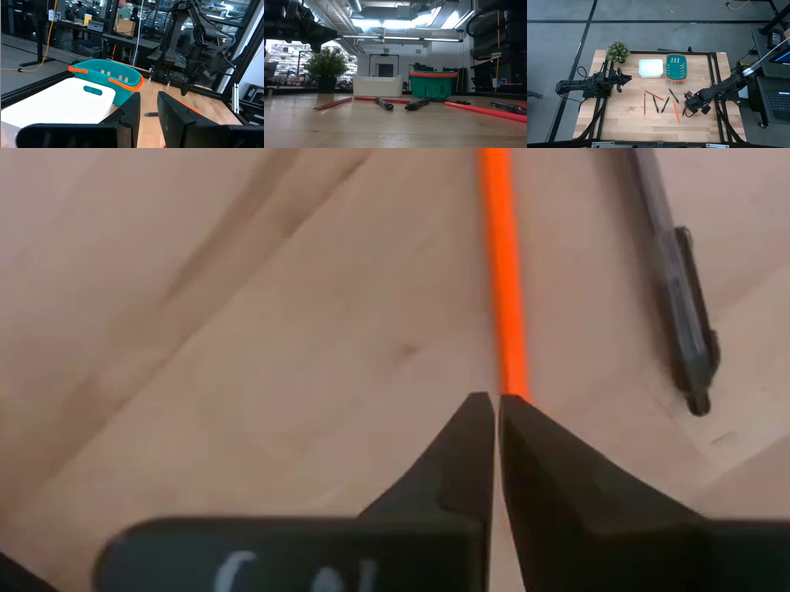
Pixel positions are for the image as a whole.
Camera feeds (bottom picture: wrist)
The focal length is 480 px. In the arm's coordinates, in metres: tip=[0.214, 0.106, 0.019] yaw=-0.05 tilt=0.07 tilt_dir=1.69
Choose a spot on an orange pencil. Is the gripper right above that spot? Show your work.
Orange pencil: at (495, 238)
Going straight down, the gripper lands at: (472, 355)
Gap right in the image ≈ 0.005 m
Gap up in the image ≈ 0.037 m
Image right, in the arm's axes = (cos(yaw), sin(yaw)) = (cos(-0.05), sin(-0.05)) = (0.999, -0.050)
Image up, in the arm's axes = (-sin(yaw), cos(yaw)) = (0.050, 0.999)
Move = gap right × image right + gap up × image up = 0.005 × (0.999, -0.050) + 0.037 × (0.050, 0.999) = (0.007, 0.037) m
Goal = tip + move = (0.214, 0.106) + (0.007, 0.037) = (0.221, 0.143) m
Length of the move = √(0.007² + 0.037²) = 0.038 m
Lined up (within 0.02 m)? 0.038 ≥ 0.02, so no
